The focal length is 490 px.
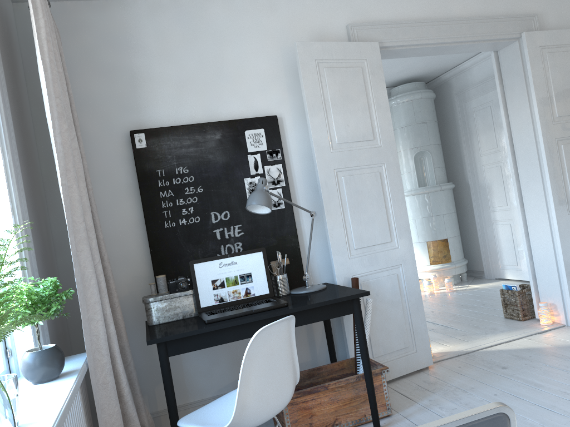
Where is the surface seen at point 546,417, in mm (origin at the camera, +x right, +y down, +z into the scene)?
(1322, 987, 2491)

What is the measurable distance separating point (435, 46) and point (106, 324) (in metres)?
3.03

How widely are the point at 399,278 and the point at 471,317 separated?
167 centimetres

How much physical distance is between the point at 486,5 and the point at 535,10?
46 cm

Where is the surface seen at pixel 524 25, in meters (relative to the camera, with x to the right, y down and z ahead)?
(1.89, -1.56, 3.91)

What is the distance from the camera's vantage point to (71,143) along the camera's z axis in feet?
7.56

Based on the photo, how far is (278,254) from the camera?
306 cm

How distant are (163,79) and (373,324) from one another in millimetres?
2110

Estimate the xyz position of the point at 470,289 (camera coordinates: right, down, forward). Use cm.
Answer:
(227, 82, 605)

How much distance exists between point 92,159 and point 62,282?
2.48ft

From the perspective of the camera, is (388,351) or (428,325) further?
(428,325)

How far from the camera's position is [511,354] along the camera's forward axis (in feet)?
11.5

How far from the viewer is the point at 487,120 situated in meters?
6.08

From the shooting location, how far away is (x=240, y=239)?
3174mm

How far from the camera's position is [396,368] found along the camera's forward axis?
3364 mm

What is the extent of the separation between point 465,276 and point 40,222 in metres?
5.51

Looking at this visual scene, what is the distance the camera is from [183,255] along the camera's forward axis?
10.1 feet

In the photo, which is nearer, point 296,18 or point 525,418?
point 525,418

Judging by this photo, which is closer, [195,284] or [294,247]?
[195,284]

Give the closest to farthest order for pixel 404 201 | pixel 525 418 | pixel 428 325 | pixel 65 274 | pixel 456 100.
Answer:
pixel 525 418 → pixel 65 274 → pixel 404 201 → pixel 428 325 → pixel 456 100

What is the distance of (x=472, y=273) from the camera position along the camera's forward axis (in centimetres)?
688

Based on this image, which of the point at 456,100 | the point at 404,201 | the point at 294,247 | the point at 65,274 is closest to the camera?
the point at 65,274

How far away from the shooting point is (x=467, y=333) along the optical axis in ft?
13.8
